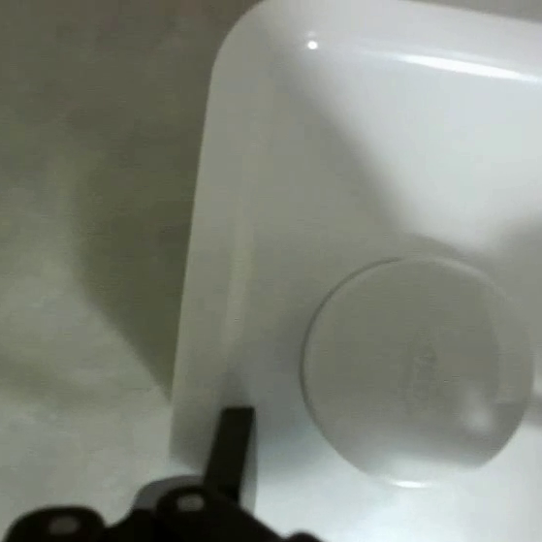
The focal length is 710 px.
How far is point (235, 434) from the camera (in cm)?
14.0
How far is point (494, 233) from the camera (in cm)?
17.8
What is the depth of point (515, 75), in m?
0.172
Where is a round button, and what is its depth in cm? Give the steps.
Location: (417, 350)
Edge pixels: (308, 403), (526, 334)
Size in the image = √((526 - 308)² + (403 - 334)²) = 229 px
Actual size ≈ 5.5 cm
Depth = focal length × actual size / size in the image = 710 × 5.5 / 229 = 17.1 cm
